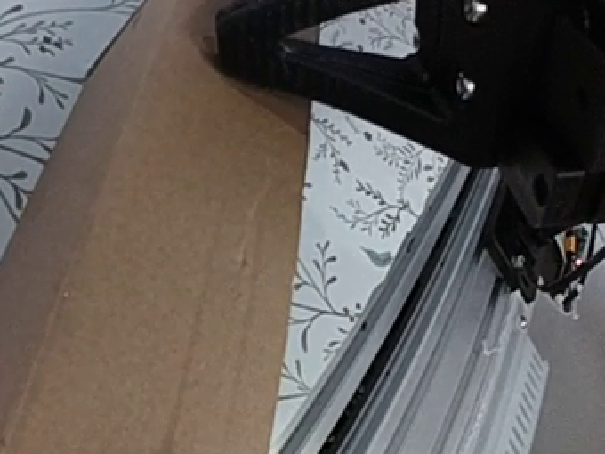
Work out how far pixel (410, 424) is from the camera's viewpoint.
Options: 62.7 centimeters | 29.9 centimeters | 131.4 centimeters | 14.3 centimeters
-> 29.9 centimeters
Do you think pixel (387, 401) or pixel (322, 93) is closer to the camera?
Options: pixel (322, 93) | pixel (387, 401)
-> pixel (322, 93)
What's the camera's distance to pixel (258, 221)?
Options: 3.0 centimeters | 14.1 centimeters | 6.5 centimeters
-> 14.1 centimeters
What's the distance from my viewpoint to pixel (431, 63)?
Options: 53.7 centimeters | 29.9 centimeters | 16.6 centimeters
-> 16.6 centimeters
Say how far pixel (387, 401) is from pixel (322, 93).
Options: 9.2 centimeters | 18.8 centimeters
-> 18.8 centimeters
What depth does the camera see pixel (242, 248) at?
Options: 7.7 centimeters | 4.4 centimeters | 2.5 centimeters | 13.3 centimeters
-> 13.3 centimeters
Tell me the distance from the viewpoint to pixel (540, 210).
Options: 5.0 centimeters | 14.4 centimeters | 8.5 centimeters | 3.0 centimeters
-> 14.4 centimeters
How far is pixel (540, 210) to pixel (410, 424)?
Options: 31.6 centimeters | 91.1 centimeters | 53.7 centimeters | 18.6 centimeters
-> 18.6 centimeters
